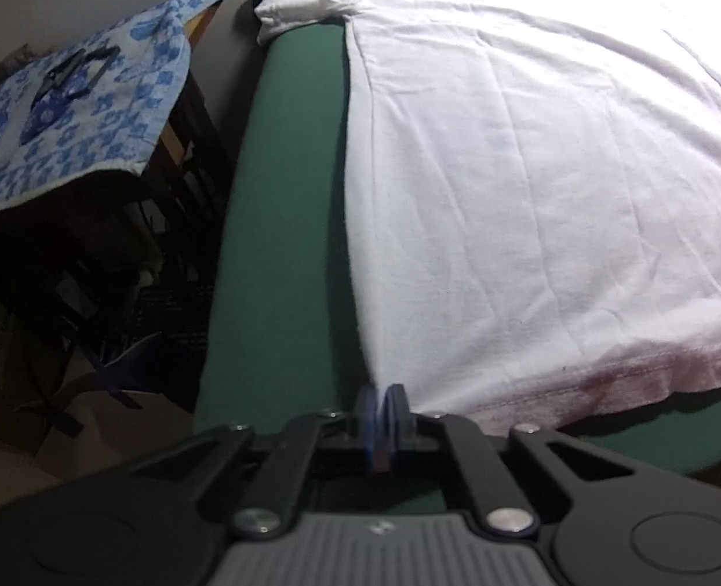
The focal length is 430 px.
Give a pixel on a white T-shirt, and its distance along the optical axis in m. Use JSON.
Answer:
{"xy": [547, 164], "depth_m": 0.236}

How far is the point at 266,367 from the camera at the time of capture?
0.669ft

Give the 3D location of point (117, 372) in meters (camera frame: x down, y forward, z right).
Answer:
(0.144, 0.687, -0.442)

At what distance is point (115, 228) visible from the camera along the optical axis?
104.4cm

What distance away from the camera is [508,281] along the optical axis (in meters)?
0.200

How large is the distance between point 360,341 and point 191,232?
1.762 feet

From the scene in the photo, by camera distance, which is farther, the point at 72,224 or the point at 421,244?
the point at 72,224

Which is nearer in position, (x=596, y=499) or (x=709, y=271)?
(x=596, y=499)

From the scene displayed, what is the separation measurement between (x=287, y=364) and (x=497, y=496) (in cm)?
15.0

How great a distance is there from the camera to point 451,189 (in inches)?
9.27

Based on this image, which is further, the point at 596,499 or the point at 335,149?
the point at 335,149

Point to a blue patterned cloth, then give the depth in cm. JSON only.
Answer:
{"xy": [66, 106], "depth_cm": 42.2}

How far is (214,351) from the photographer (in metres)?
0.213

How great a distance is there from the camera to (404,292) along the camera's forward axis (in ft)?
0.672

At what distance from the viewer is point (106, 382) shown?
68.5 cm

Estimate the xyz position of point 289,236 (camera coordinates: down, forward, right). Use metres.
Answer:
(-0.032, 0.243, -0.040)

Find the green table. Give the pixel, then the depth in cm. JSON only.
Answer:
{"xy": [286, 228], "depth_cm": 24.7}

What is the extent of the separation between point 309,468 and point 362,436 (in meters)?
0.030

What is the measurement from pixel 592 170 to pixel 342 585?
0.259m

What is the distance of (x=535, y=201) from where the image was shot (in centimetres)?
22.4
